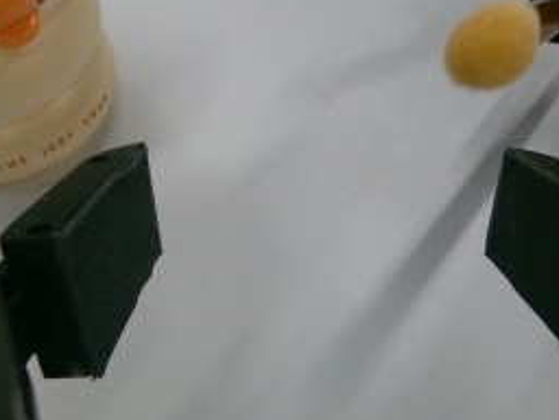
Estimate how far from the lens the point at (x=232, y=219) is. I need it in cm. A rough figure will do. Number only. 21
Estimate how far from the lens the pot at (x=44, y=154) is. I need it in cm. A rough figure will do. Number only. 19
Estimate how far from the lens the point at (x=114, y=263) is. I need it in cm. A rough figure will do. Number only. 9
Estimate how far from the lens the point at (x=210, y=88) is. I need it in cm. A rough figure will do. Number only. 24
